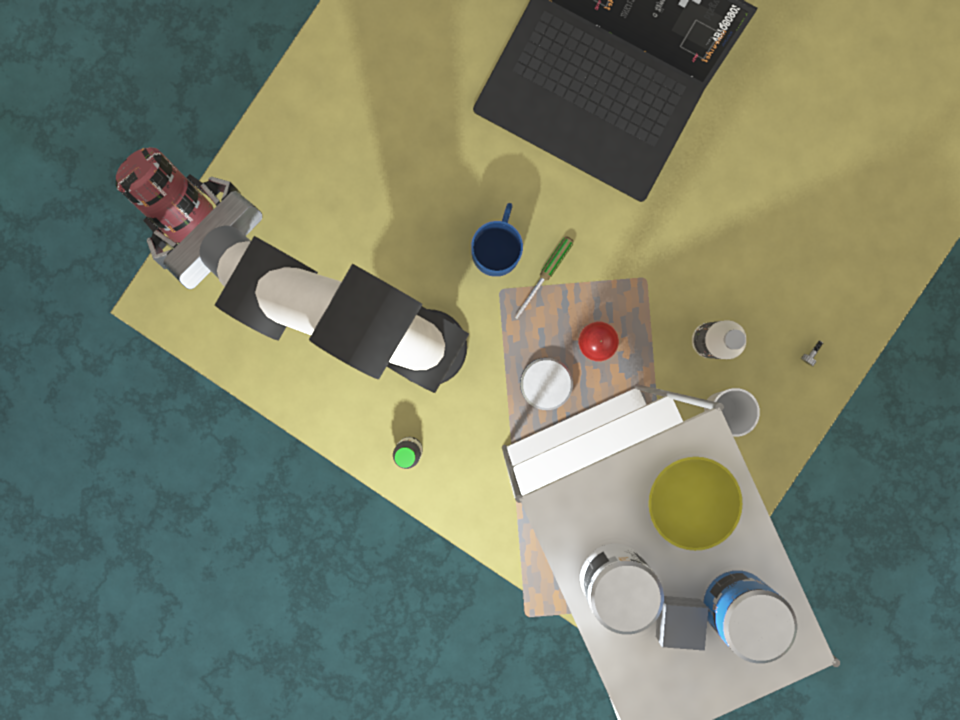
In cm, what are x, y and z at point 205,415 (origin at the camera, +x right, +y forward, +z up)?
(-65.0, 272.6, -13.1)

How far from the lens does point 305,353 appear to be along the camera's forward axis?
189.5 centimetres

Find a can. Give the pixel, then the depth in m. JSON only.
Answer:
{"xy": [546, 383], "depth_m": 1.862}

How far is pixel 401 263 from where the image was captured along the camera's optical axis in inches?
74.58

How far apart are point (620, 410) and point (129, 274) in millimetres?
1381

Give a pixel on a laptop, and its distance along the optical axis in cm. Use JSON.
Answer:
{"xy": [610, 80], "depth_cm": 188.0}

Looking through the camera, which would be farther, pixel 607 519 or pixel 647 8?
pixel 647 8

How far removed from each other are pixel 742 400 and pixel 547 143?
522 mm

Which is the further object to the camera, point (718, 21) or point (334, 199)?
point (334, 199)

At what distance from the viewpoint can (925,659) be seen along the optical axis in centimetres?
274.0

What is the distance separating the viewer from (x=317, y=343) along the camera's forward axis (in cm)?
131.6

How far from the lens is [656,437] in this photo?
1.255 meters

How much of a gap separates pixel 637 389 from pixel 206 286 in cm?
72.6

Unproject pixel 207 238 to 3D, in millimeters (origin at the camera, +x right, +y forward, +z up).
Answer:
(-367, 1552, 164)

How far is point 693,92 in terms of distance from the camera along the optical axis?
74.07 inches

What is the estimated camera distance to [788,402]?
6.233 ft

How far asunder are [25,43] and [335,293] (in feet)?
5.817

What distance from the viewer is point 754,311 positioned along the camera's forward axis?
1.898 metres
